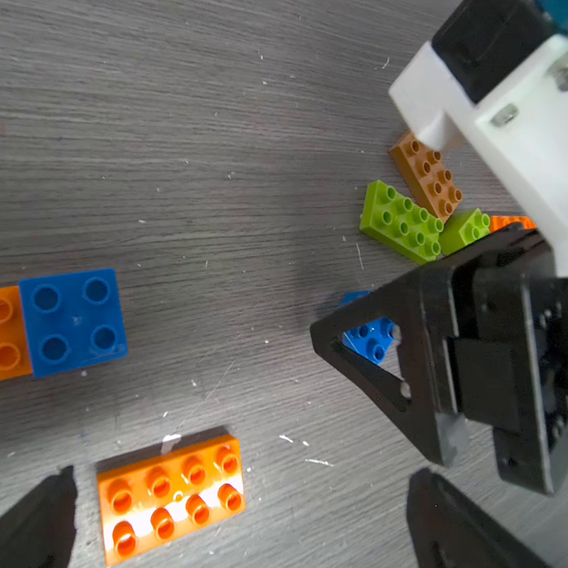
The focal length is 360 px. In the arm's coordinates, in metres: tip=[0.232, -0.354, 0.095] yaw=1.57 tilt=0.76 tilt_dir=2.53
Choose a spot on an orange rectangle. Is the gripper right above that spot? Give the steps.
Orange rectangle: at (171, 499)
Spot straight below the gripper: (149, 433)
Error right in the picture ≈ 0.008 m
Error up in the picture ≈ -0.026 m
Picture right, in the arm's axes = (cos(yaw), sin(yaw)) = (cos(1.57), sin(1.57)) = (0.001, 1.000)
Picture up, in the arm's axes = (-sin(yaw), cos(yaw)) = (-1.000, 0.001)
Move = error right × picture right + error up × picture up = 0.008 × (0.001, 1.000) + (-0.026) × (-1.000, 0.001) = (0.026, 0.008) m
Goal = tip + move = (0.232, -0.354) + (0.026, 0.008) = (0.258, -0.346) m
Length of the move = √(0.026² + 0.008²) = 0.027 m
Lined up (within 0.02 m)? 0.027 ≥ 0.02, so no
